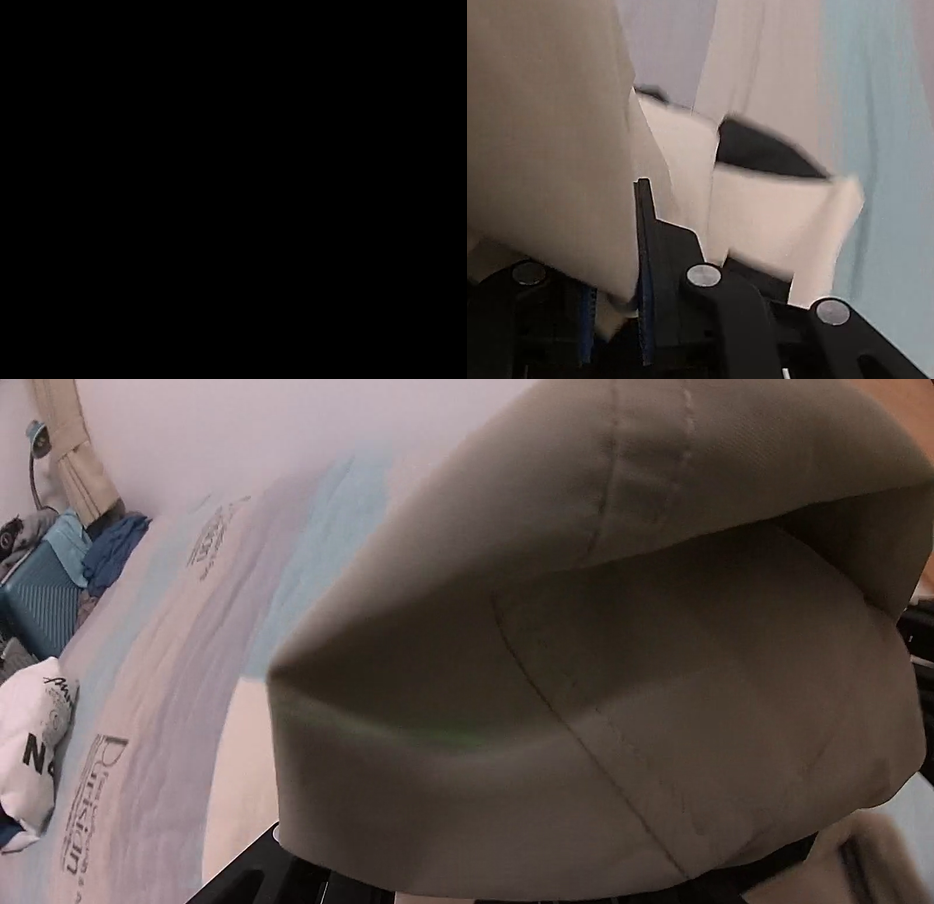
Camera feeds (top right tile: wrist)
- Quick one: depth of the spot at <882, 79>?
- Its depth is about 44.4 cm.
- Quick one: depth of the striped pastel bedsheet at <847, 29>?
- Its depth is about 46.5 cm.
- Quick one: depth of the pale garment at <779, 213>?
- Its depth is about 24.9 cm.
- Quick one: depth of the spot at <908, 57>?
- Its depth is about 48.4 cm.
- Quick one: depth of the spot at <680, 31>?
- Its depth is about 37.6 cm.
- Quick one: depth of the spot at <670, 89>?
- Its depth is about 33.3 cm.
